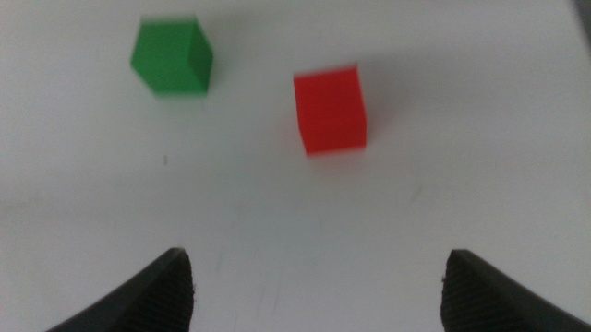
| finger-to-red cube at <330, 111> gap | 19 centimeters |
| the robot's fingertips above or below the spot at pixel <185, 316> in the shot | above |
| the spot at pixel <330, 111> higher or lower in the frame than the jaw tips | higher |
